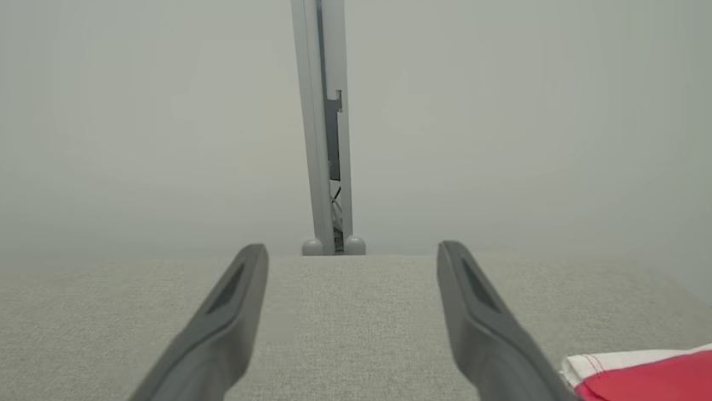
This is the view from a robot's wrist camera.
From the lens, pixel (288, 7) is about 24 inches away.
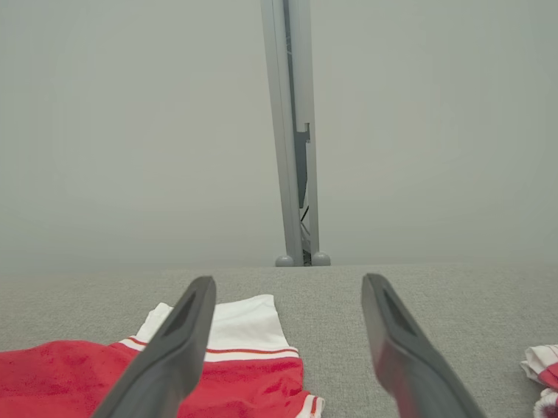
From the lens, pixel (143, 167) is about 28 inches away.
